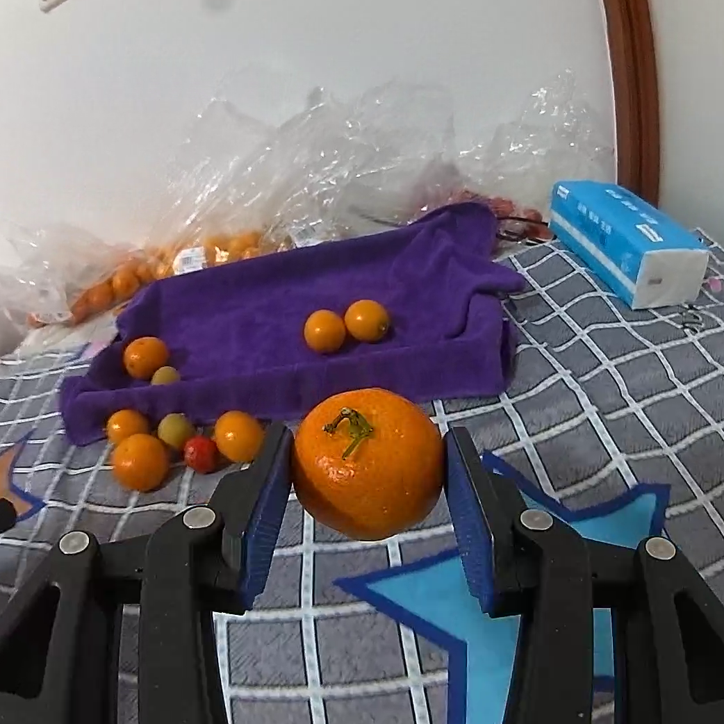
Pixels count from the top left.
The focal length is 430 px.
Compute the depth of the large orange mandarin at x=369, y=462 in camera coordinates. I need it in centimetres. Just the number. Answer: 9.7
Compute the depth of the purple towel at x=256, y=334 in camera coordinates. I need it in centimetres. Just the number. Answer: 37.5
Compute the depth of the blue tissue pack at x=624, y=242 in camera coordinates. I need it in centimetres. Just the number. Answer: 28.8
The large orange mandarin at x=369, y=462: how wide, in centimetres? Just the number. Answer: 3.8
